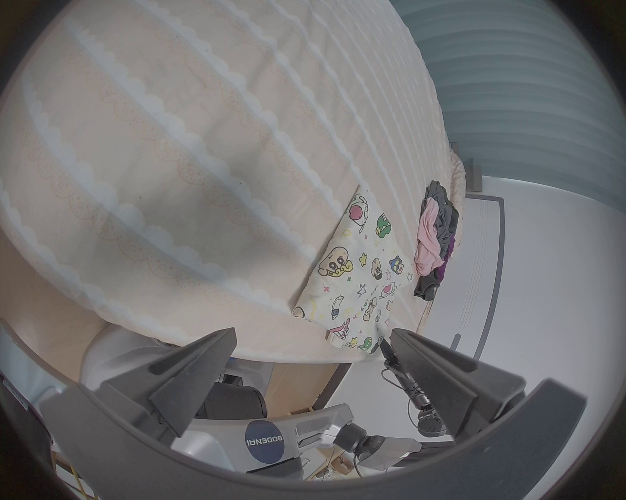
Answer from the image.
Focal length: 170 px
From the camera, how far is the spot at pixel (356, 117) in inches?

Seen from the camera, the spot at pixel (356, 117) lies at a depth of 9.1 in.

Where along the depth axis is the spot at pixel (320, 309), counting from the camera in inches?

The spot at pixel (320, 309) lies at roughly 7.9 in from the camera.

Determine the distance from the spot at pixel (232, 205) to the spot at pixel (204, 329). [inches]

As the crow flies, the spot at pixel (232, 205) to the spot at pixel (204, 329) is 5.0 in.

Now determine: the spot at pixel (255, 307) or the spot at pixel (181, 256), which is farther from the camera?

Between the spot at pixel (255, 307) and the spot at pixel (181, 256), the object deeper in the scene is the spot at pixel (255, 307).

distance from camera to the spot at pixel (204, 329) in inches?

Looking through the camera, the spot at pixel (204, 329) is about 5.7 in away.

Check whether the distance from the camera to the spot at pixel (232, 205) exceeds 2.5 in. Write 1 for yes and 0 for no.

1

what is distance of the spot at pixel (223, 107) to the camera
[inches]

The depth at the spot at pixel (223, 107) is 4.6 in.

